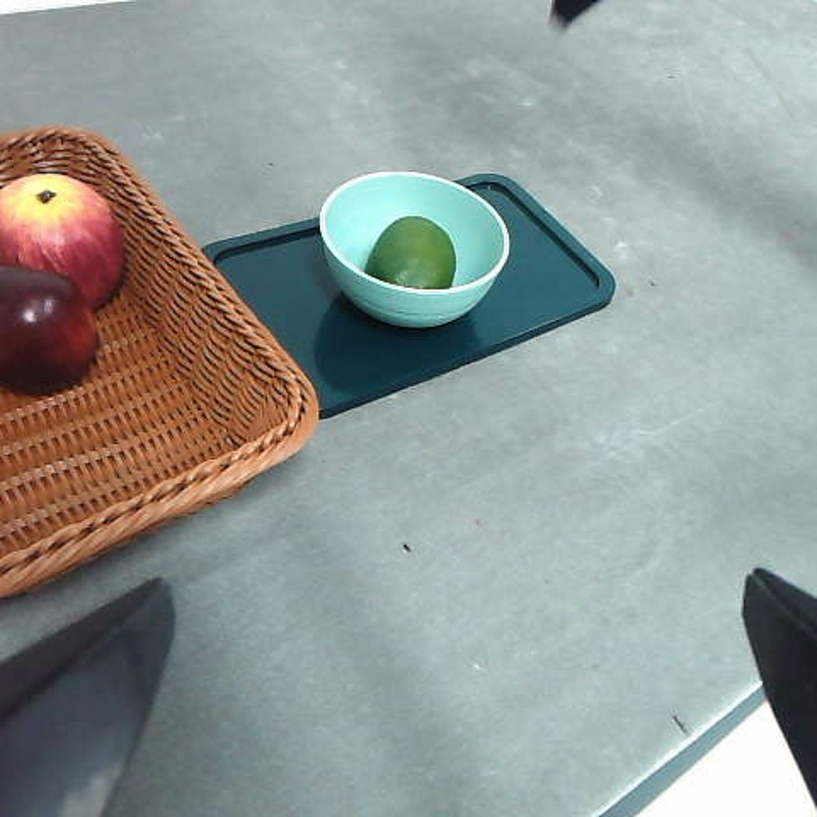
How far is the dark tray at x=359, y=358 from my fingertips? Roughly 37.5 centimeters.
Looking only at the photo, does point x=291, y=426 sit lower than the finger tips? No.
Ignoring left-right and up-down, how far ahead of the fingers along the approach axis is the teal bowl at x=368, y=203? 43.0 centimeters from the fingertips.
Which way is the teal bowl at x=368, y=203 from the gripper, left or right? Left, I think.
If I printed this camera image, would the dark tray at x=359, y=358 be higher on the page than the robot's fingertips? Yes.
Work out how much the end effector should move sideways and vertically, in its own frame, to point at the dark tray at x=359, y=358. Move 6.5 centimeters to the left and 6.9 centimeters down.
